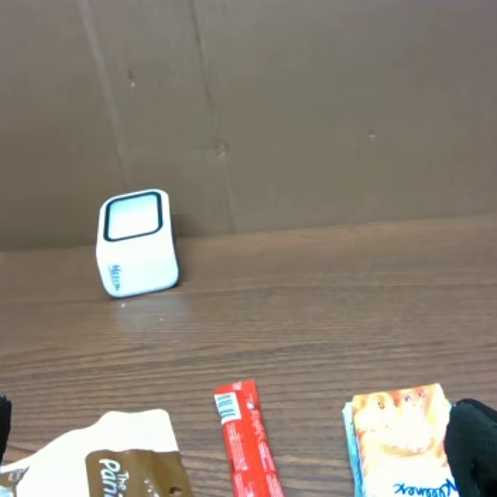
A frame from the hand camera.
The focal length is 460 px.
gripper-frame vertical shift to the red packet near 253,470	Down: 0.170 m.
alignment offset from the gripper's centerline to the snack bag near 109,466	Left: 0.076 m, down: 0.170 m.
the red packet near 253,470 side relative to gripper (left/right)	Right.
